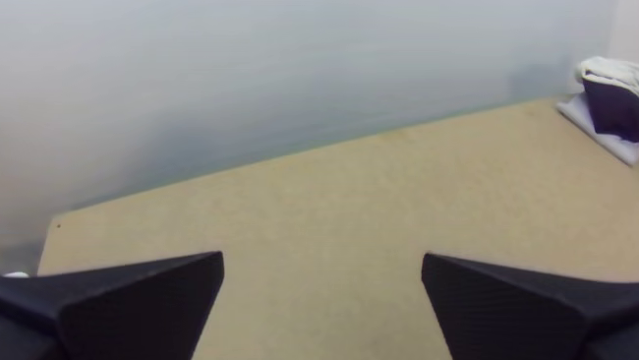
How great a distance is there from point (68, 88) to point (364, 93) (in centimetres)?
54.7

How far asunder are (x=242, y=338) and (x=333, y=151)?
0.308m

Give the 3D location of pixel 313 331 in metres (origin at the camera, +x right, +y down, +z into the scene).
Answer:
(-0.006, 0.149, 0.309)

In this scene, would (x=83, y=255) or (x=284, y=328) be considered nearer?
(x=284, y=328)

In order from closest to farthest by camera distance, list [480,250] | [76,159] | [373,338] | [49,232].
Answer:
[373,338], [480,250], [49,232], [76,159]

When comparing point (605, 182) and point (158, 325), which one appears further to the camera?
point (605, 182)

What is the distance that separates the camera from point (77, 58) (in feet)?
1.387

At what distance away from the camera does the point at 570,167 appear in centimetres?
45.3

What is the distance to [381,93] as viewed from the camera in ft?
2.120

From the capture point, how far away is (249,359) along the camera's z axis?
28.8cm

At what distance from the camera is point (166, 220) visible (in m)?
0.430

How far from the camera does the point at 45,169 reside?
0.511m

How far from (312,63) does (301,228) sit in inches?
12.01

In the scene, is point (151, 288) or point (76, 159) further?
point (76, 159)

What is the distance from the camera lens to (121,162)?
564 millimetres

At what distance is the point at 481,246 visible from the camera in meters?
0.367

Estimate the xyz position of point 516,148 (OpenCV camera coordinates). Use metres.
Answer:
(0.330, -0.053, 0.498)

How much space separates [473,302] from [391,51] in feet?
1.939

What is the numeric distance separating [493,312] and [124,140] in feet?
2.044

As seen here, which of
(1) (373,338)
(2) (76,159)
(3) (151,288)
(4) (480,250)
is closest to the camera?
(3) (151,288)

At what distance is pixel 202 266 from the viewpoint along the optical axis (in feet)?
0.299

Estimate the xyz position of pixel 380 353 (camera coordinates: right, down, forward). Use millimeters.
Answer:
(58, 164, 287)

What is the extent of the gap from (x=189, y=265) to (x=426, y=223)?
35.8cm
